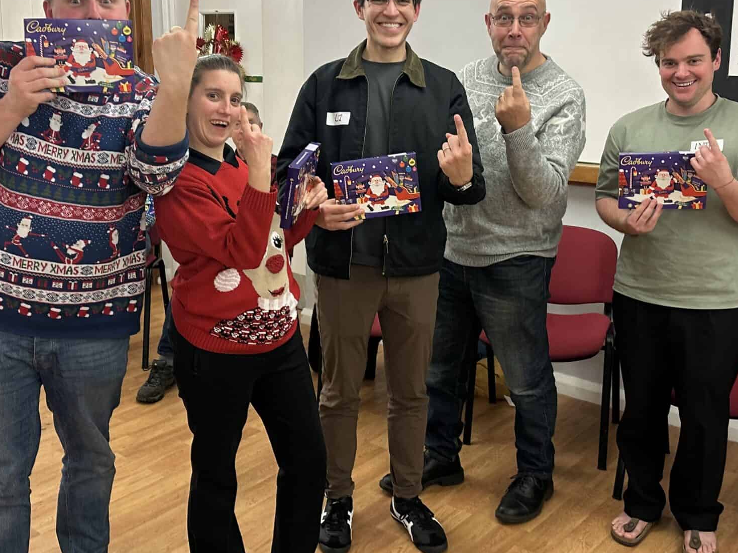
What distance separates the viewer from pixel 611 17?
3.68m

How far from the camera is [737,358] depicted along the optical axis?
2641mm

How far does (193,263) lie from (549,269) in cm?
131

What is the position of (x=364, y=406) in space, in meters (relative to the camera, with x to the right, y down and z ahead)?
(-0.02, 0.58, 3.98)

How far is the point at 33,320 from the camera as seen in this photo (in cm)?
194

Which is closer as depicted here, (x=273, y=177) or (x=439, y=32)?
(x=273, y=177)

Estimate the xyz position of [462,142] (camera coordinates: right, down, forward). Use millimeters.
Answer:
(256, -367, 2357)

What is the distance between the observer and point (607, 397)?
10.7ft

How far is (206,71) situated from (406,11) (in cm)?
68

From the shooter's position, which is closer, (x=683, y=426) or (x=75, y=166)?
(x=75, y=166)

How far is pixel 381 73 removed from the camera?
8.25ft

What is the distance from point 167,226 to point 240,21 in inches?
154

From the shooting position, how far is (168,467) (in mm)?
3322

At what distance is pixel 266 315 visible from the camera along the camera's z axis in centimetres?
212

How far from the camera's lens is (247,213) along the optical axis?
1958 mm

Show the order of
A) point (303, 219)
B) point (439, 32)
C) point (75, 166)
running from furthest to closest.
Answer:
point (439, 32), point (303, 219), point (75, 166)

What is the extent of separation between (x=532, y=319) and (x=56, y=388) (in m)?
1.51

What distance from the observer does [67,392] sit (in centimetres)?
207

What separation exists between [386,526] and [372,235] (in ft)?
3.42

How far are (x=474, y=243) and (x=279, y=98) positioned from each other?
3.02 meters

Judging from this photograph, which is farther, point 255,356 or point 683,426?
point 683,426

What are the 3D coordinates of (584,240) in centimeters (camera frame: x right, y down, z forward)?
(91, -16, 370)

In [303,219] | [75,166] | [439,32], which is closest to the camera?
[75,166]
